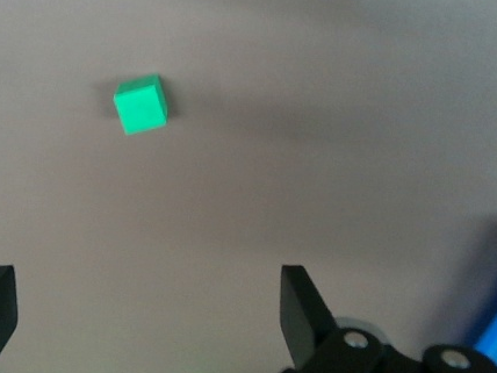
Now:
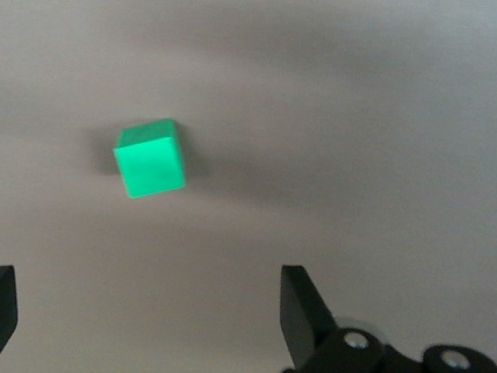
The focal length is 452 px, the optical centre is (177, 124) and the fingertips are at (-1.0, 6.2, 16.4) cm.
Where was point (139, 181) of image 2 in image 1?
[133, 121]
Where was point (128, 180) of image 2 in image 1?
[124, 121]
